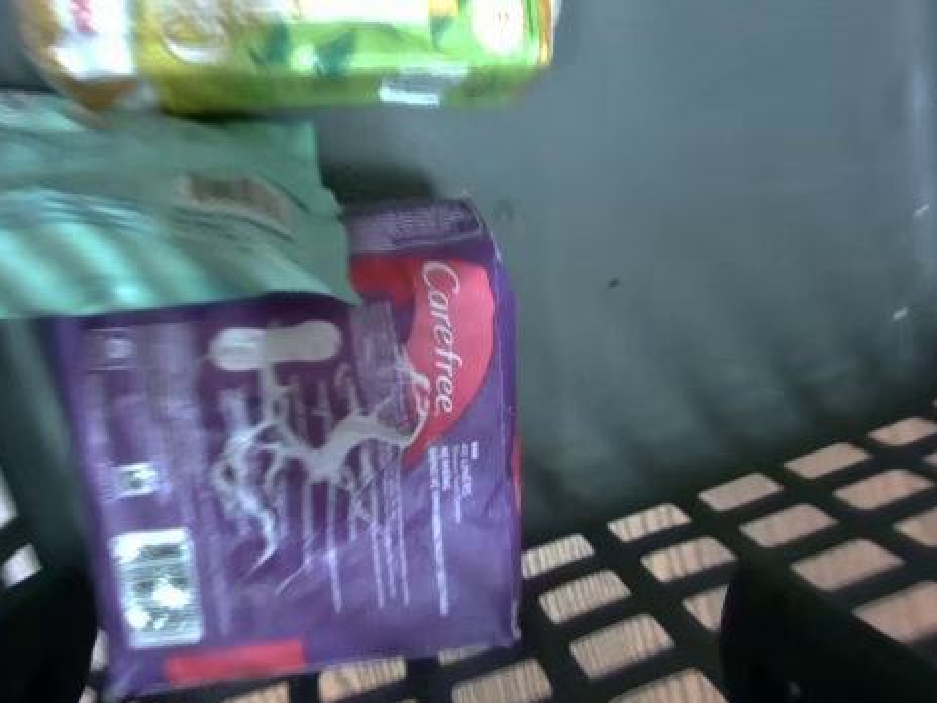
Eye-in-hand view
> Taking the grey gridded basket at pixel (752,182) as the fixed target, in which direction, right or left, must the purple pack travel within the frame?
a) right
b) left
a
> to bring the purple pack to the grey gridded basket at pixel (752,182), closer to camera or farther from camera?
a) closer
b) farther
b
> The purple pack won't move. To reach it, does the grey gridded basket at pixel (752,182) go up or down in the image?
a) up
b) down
b
